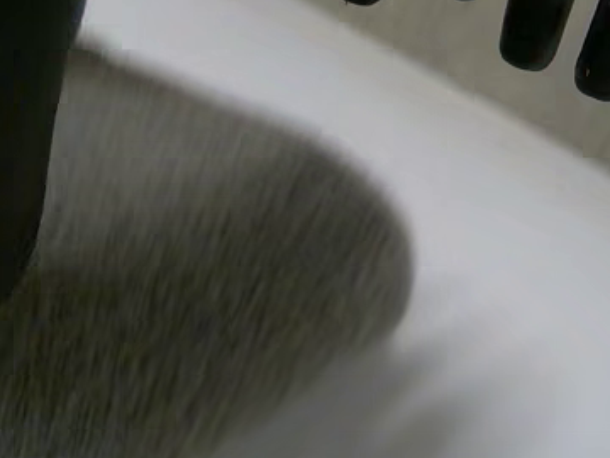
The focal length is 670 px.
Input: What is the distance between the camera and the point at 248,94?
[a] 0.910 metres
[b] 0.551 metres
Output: [b] 0.551 metres
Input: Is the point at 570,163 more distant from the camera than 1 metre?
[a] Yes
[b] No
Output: [b] No
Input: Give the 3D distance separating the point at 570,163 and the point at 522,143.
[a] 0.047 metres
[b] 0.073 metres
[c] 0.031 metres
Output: [a] 0.047 metres
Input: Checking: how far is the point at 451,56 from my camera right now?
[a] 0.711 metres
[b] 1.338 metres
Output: [a] 0.711 metres
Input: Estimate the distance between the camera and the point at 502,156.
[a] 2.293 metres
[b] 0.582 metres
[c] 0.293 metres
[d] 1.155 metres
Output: [b] 0.582 metres
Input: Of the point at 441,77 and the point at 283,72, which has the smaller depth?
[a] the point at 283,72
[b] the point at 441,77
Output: [a] the point at 283,72
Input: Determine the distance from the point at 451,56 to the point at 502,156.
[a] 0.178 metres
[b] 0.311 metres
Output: [a] 0.178 metres
